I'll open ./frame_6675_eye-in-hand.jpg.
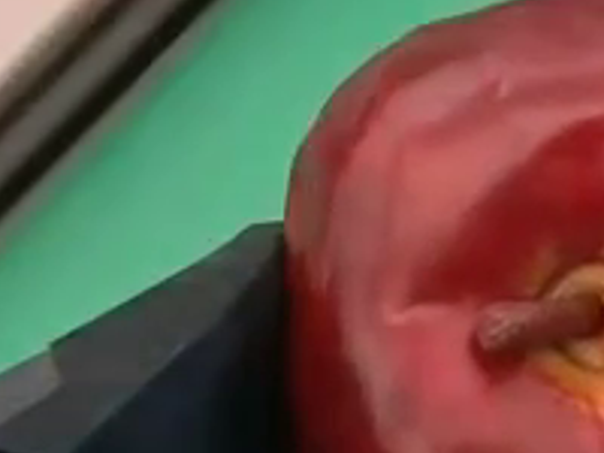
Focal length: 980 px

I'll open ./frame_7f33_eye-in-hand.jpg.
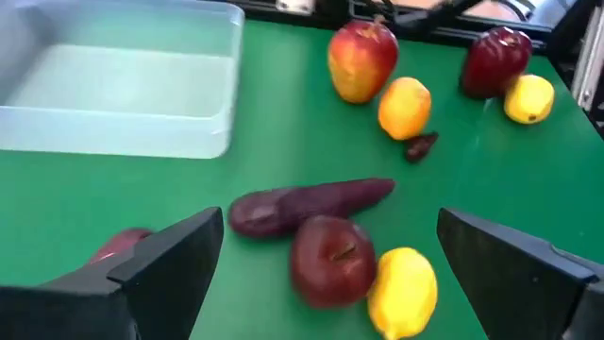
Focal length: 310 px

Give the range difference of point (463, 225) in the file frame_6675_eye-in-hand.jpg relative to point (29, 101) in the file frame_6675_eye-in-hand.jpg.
-19.4 cm

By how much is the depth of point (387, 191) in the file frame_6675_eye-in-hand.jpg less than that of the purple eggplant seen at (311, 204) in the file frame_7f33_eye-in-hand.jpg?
17.6 cm

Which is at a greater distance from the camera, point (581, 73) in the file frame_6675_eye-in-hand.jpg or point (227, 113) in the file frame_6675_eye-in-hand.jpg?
point (227, 113) in the file frame_6675_eye-in-hand.jpg

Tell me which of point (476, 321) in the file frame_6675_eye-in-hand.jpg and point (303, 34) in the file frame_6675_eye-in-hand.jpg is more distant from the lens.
point (303, 34) in the file frame_6675_eye-in-hand.jpg

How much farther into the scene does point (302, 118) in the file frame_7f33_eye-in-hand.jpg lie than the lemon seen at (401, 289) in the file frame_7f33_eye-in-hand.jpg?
13.7 cm

